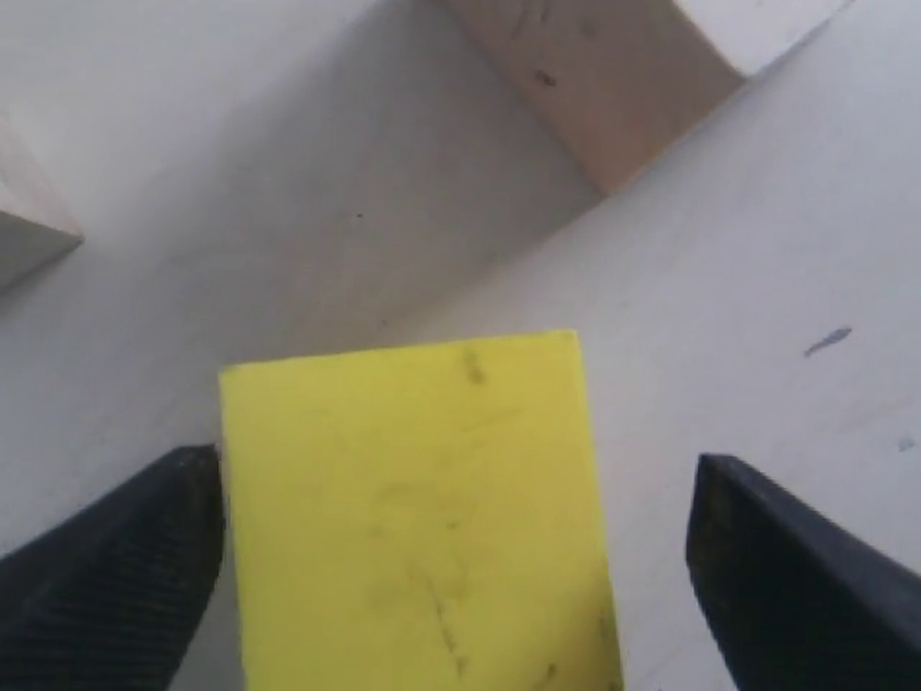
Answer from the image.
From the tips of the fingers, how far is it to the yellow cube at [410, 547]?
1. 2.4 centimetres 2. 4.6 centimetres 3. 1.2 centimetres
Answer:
3
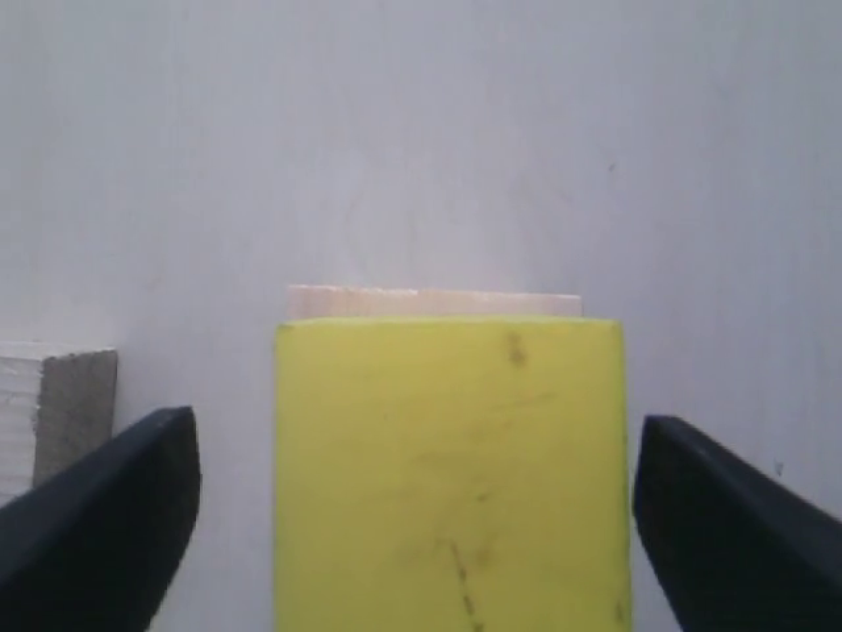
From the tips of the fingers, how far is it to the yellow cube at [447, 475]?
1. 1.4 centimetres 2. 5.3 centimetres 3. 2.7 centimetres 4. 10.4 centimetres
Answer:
1
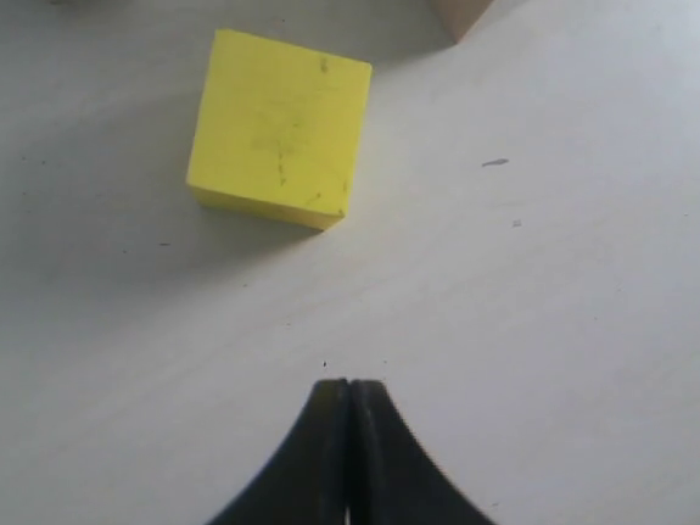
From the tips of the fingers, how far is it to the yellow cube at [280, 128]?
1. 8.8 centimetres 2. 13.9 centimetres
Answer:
2
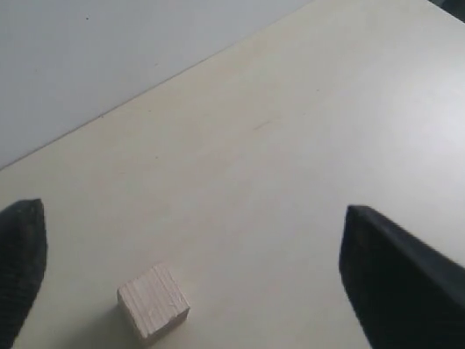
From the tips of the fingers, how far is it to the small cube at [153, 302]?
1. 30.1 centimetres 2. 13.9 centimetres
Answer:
1
